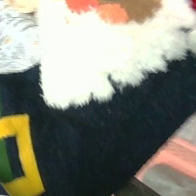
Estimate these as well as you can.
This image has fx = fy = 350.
Q1. Report the depth value at the Santa sock @ (107, 124).
A1. 0.117 m

Q2. Report the depth value at point (116, 171).
A2. 0.122 m

Q3. Report the depth value at point (66, 97).
A3. 0.118 m

Q4. Report the depth value at point (187, 60).
A4. 0.106 m

Q5. Report the depth value at point (42, 128).
A5. 0.128 m

